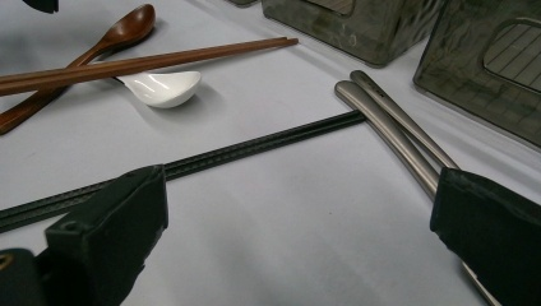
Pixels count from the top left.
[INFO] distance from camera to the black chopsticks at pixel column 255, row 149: 7.0 in
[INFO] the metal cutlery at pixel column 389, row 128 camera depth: 7.0 in
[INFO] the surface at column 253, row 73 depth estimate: 9.1 in
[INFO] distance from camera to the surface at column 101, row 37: 11.6 in
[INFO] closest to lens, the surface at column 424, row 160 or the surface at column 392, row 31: the surface at column 424, row 160
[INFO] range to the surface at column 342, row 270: 5.1 in
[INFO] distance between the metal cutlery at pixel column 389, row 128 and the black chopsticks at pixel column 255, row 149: 3.4 in
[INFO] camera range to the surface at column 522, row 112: 6.3 in
